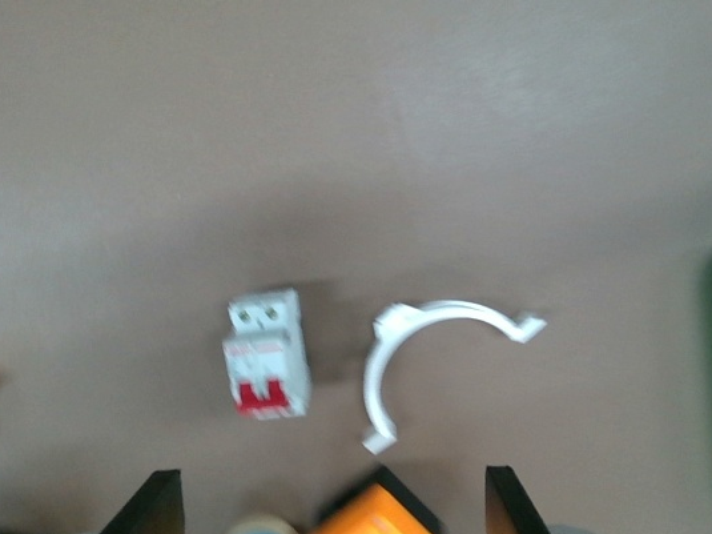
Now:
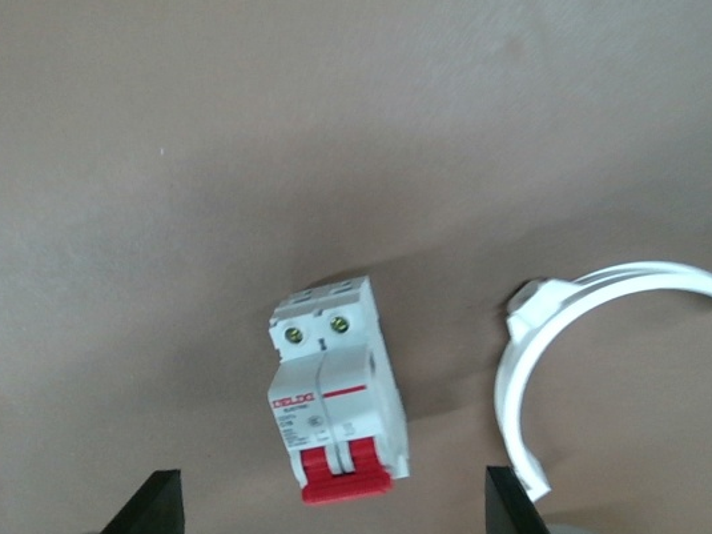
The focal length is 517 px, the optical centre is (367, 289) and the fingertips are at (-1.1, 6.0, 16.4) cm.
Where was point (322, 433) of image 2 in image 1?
[254, 374]
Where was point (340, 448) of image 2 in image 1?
[263, 385]
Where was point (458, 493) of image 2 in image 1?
[337, 438]
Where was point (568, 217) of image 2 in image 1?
[419, 268]
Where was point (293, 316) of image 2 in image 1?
[244, 304]
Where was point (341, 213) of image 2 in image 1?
[282, 247]
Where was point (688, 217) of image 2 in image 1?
[487, 277]
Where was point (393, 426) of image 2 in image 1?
[297, 380]
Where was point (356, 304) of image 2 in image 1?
[284, 304]
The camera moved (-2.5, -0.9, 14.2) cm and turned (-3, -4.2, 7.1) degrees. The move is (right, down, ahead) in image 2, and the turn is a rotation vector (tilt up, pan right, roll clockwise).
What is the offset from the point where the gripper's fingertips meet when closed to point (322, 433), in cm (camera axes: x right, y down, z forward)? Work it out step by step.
Same point in image 1: (254, 374)
Lens distortion: small
Corrected for the turn = (254, 374) rotated by (3, 4.2, -7.1) degrees = (303, 356)
Disparity in y = 356 - 433 = -77 px
Pixels from centre = 356 - 289 = 67 px
Depth = (focal length * move down - pixels from centre * move ahead) / disparity = (517 * (-0.9) - 67 * 14.2) / (-77) = (-465.3 - 951.4) / (-77) = -1416.7 / (-77) = 18.4 cm
Right of the camera = (x - centre x) * depth / focal length = (322 - 367) * 18.4 / 517 = -1.6 cm
Down from the camera = (y - centre y) * depth / focal length = (433 - 289) * 18.4 / 517 = 5.1 cm
Offset = (right, down, depth) - fingertips = (-1.6, 5.1, 18.4) - (-1.1, 6.0, 16.4) = (-0.5, -0.9, 2.0) cm
Would the fingertips close on that exact spot? no
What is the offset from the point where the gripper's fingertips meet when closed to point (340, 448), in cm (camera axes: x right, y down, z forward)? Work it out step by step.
Same point in image 1: (263, 385)
Lens distortion: small
Corrected for the turn = (263, 385) rotated by (3, 4.2, -7.1) degrees = (313, 366)
Disparity in y = 366 - 448 = -82 px
Pixels from centre = 366 - 289 = 77 px
Depth = (focal length * move down - pixels from centre * move ahead) / disparity = (517 * (-0.9) - 77 * 14.2) / (-82) = (-465.3 - 1093.4) / (-82) = -1558.7 / (-82) = 19.0 cm
Right of the camera = (x - centre x) * depth / focal length = (340 - 367) * 19.0 / 517 = -1.0 cm
Down from the camera = (y - centre y) * depth / focal length = (448 - 289) * 19.0 / 517 = 5.8 cm
Offset = (right, down, depth) - fingertips = (-1.0, 5.8, 19.0) - (-1.1, 6.0, 16.4) = (0.1, -0.2, 2.6) cm
Would the fingertips close on that exact spot? no
